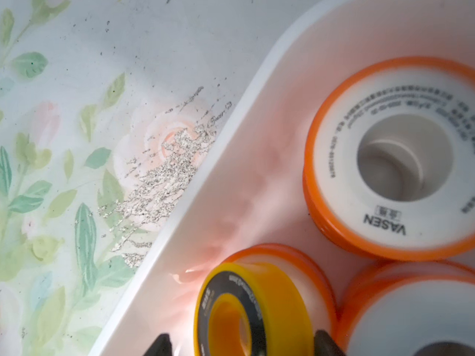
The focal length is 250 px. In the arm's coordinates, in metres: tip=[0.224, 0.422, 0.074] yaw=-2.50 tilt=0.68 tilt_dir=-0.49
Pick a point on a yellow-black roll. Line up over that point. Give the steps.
Yellow-black roll: pixel (253, 330)
Spot straight below the gripper: (236, 342)
Gap right in the image ≈ 0.010 m
Gap up in the image ≈ 0.008 m
Image right, in the arm's axes = (cos(yaw), sin(yaw)) = (cos(-2.50), sin(-2.50)) = (-0.801, -0.598)
Image up, in the arm's axes = (-sin(yaw), cos(yaw)) = (0.598, -0.801)
Move = gap right × image right + gap up × image up = 0.010 × (-0.801, -0.598) + 0.008 × (0.598, -0.801) = (-0.003, -0.012) m
Target = tip + move = (0.224, 0.422) + (-0.003, -0.012) = (0.221, 0.410) m
Length of the move = √((-0.003)² + (-0.012)²) = 0.012 m
Already lined up (within 0.02 m)? 0.012 < 0.02, so yes
